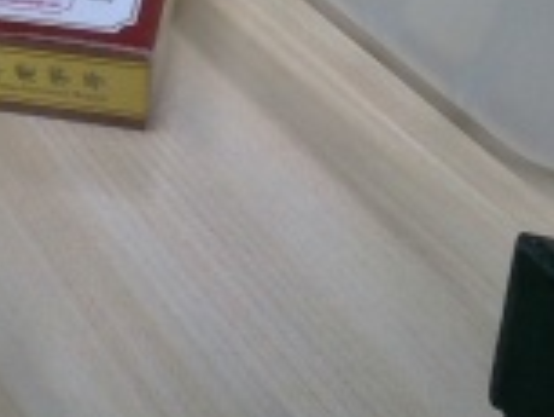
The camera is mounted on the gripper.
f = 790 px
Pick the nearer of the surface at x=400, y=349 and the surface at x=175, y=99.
the surface at x=400, y=349
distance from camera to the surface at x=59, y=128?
6.4in
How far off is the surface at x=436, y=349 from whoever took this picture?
5.9in
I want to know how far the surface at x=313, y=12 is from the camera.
7.6in
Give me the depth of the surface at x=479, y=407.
5.7in
